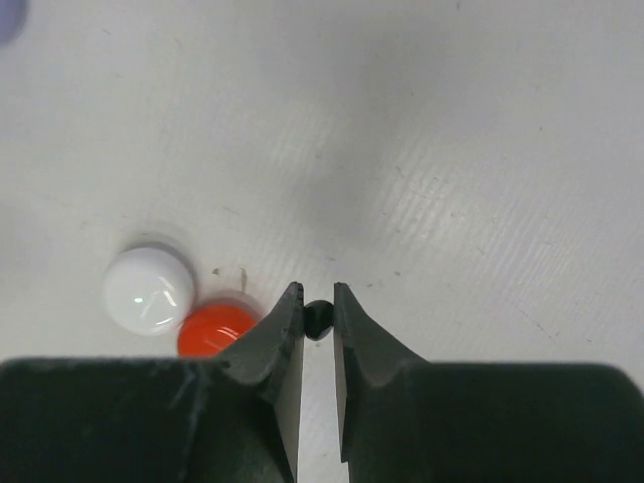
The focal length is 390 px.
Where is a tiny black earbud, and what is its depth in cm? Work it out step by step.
Position in the image: (317, 319)
Endpoints: (318, 300), (318, 340)
Apparent size = 340 - 300 = 40 px
True size: about 1.5 cm
Distance = focal length * true size / apparent size = 390 * 1.5 / 40 = 14.6 cm
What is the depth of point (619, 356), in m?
0.221
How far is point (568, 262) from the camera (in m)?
0.208
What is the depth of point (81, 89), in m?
0.197
